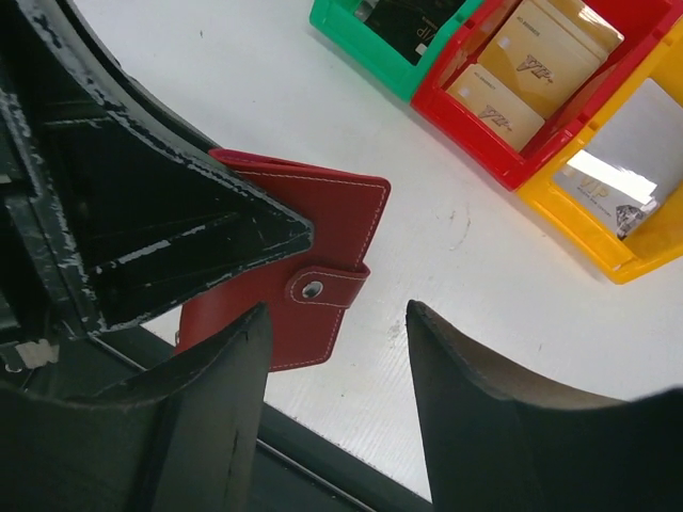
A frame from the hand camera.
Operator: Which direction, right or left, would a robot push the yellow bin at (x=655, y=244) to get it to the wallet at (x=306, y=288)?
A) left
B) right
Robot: A
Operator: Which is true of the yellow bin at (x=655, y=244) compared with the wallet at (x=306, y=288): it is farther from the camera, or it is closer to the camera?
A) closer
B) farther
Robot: B
